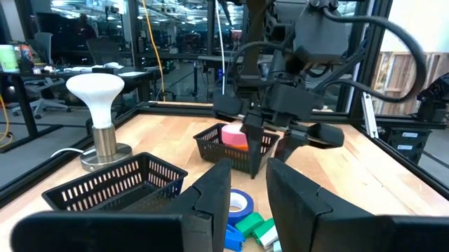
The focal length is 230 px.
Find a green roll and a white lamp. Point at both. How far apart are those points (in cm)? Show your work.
Green roll: at (253, 220), depth ≈ 30.2 cm
White lamp: at (95, 87), depth ≈ 39.7 cm
Difference across the image ≈ 33.0 cm
Depth difference = 39.7 - 30.2 = 9.5 cm
Straight-line distance = √(difference across the image² + depth difference²) = √(33.0² + 9.5²) = 34.3 cm
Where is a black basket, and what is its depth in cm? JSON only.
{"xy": [136, 185], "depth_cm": 39.2}
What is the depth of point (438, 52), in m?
3.32
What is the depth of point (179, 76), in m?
3.57
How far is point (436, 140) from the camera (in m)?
2.99
